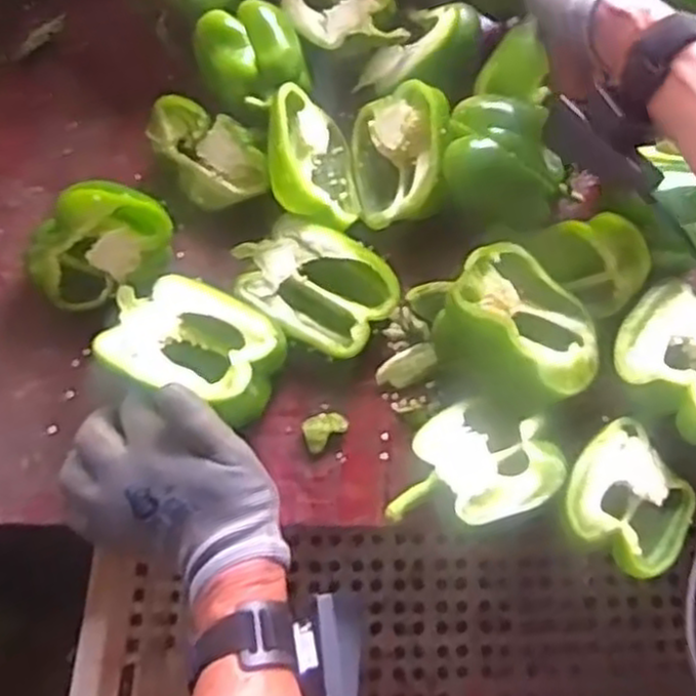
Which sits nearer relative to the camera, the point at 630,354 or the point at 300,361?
the point at 630,354

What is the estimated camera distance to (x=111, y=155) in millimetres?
633

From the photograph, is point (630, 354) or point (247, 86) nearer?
point (630, 354)

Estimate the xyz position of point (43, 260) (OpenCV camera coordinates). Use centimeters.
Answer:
(-20.4, -6.3, 56.7)

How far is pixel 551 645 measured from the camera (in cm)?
83.0

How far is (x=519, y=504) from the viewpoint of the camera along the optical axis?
0.46 m

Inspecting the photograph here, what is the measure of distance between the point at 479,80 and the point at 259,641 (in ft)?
1.37

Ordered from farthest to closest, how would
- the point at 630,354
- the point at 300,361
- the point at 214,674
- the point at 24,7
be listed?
the point at 24,7 > the point at 300,361 > the point at 630,354 > the point at 214,674

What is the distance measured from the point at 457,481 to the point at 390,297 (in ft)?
0.46

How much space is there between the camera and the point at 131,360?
1.669 ft

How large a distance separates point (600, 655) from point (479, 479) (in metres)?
0.47

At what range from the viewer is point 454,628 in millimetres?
849

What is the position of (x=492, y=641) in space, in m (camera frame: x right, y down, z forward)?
(0.157, 0.305, 0.841)

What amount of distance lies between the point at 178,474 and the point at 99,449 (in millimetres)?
57

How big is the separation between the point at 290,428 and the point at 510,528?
40.9 cm

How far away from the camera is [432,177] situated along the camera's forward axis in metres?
0.54

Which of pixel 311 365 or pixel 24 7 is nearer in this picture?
pixel 311 365

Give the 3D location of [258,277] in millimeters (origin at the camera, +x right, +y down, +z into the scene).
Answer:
(-58, -51, 551)

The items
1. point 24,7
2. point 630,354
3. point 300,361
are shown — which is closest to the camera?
point 630,354

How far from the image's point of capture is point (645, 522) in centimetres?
48.6

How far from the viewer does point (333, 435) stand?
1.751ft

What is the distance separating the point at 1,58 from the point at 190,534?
464 mm

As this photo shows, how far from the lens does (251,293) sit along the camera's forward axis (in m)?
0.55
